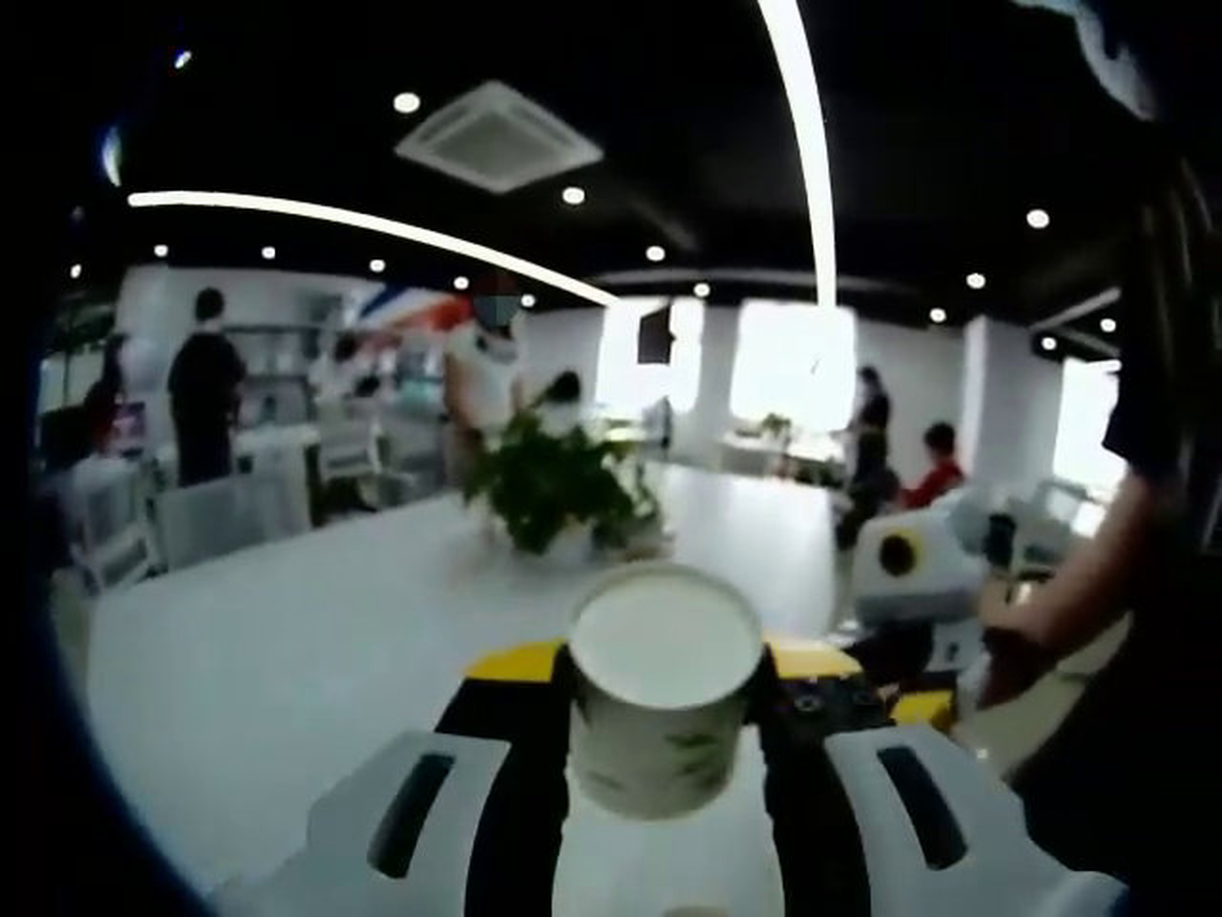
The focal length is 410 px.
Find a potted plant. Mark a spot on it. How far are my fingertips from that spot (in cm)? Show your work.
Where the fingertips would meet: pixel (645, 627), depth ≈ 12.4 cm
Potted plant: pixel (569, 486), depth ≈ 74.6 cm
Ahead = object depth − fingertip depth = 74.6 − 12.4 = 62.2 cm
Right of the fingertips ≈ -15.3 cm
Down from the fingertips ≈ -2.1 cm
Straight-line distance = √(ahead² + right² + down²) = √(62.2² + (-15.3)² + (-2.1)²) = 64.1 cm
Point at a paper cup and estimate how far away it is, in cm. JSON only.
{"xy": [669, 640], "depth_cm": 9.4}
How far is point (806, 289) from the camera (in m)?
4.651
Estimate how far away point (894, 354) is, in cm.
427.4
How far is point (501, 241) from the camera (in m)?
3.925
